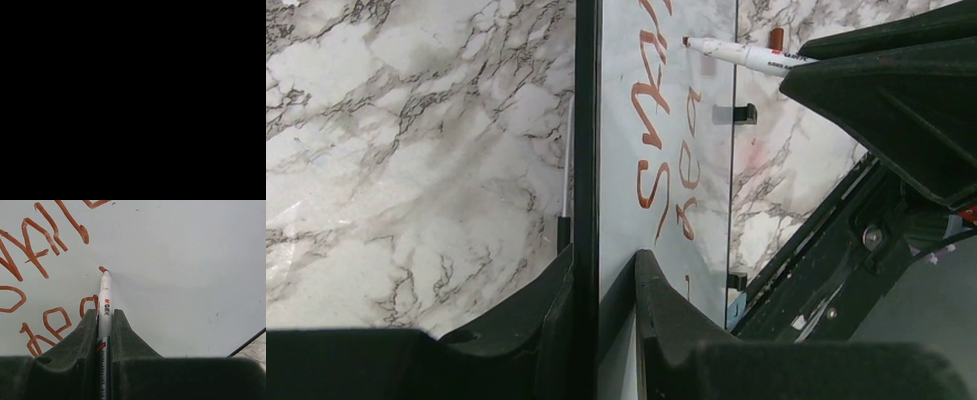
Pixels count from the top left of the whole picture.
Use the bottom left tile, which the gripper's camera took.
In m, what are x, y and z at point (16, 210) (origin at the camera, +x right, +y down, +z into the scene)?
(-0.073, -0.056, 0.141)

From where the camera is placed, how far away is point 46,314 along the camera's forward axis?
184 millimetres

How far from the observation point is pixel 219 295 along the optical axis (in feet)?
0.77

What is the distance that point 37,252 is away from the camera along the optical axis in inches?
6.23

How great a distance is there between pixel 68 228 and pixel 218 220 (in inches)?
4.66

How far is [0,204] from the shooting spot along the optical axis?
136 mm

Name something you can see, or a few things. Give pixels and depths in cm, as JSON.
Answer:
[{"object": "white marker", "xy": [104, 296], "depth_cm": 15.6}]

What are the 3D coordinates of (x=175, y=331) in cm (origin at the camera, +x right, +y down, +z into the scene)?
(4.1, 2.9, 23.7)

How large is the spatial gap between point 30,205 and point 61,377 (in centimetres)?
13.7

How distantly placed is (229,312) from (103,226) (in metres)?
0.16

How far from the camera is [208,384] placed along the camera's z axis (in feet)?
0.11

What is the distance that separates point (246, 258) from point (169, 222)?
0.303 feet

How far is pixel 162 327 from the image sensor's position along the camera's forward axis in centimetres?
22.8

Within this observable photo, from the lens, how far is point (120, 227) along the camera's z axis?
16.7cm

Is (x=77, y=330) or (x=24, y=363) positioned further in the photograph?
(x=77, y=330)

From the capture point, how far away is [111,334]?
0.10m

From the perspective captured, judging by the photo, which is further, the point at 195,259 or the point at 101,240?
the point at 195,259

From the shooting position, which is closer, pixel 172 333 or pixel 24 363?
pixel 24 363
